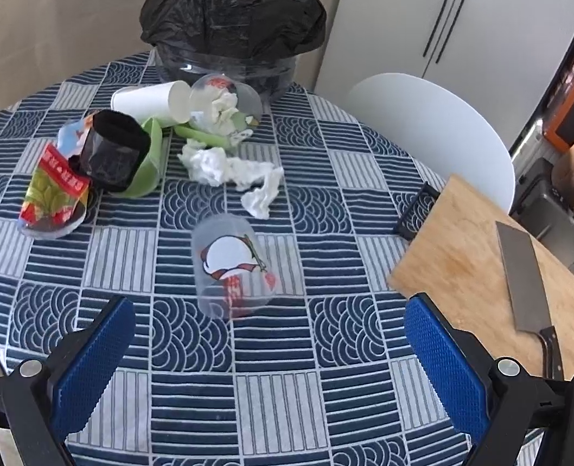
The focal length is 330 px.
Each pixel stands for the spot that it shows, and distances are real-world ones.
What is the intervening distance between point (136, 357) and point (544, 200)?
3.393 ft

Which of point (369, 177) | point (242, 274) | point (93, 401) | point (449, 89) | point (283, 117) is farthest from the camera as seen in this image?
point (449, 89)

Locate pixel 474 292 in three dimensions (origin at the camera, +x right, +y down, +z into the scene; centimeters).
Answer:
(22.3, 7.4, 34.9)

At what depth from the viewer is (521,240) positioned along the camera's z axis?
0.415m

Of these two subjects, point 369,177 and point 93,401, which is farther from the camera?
point 369,177

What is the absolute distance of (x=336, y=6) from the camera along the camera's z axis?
1286 millimetres

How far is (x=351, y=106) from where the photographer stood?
0.638 meters

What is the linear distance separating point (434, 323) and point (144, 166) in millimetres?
318

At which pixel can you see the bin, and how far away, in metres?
(232, 23), 0.337 metres

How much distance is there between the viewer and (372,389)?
11.02 inches

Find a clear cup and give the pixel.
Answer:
(231,272)

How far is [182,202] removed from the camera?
36.1 centimetres

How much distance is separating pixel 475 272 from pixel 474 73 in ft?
3.707

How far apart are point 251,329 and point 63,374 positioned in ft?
0.771

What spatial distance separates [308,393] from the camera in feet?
0.882

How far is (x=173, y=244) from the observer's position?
0.328m

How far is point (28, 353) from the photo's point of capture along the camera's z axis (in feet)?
0.722

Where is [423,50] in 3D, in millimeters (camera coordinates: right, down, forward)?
(595, -751, 1174)

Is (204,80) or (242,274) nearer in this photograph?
(242,274)
